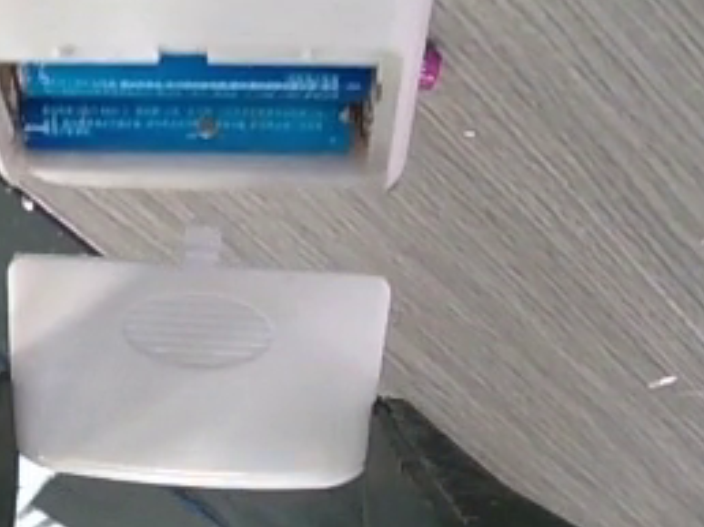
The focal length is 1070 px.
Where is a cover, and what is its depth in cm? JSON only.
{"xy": [200, 367], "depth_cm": 14.6}
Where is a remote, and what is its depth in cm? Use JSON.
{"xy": [413, 4], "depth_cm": 10.7}
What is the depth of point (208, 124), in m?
0.128
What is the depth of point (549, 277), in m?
0.315
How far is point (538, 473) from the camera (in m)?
0.365
